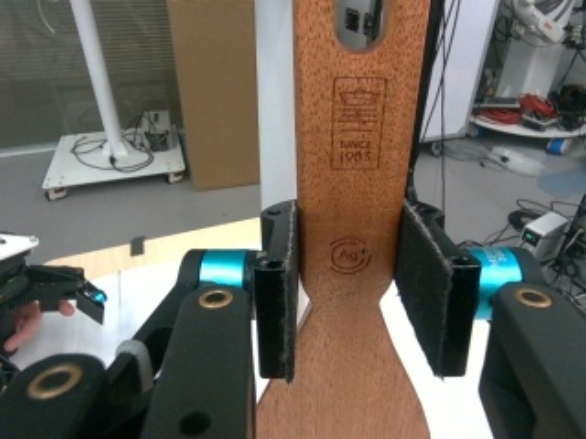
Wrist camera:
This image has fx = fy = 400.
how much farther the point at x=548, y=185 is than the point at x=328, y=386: 2.09 m
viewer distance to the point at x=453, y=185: 2.21 m
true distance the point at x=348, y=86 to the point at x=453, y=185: 2.31 m
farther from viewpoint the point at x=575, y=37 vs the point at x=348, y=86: the point at x=575, y=37
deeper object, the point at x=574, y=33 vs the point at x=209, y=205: the point at x=574, y=33
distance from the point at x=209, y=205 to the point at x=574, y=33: 2.38 m
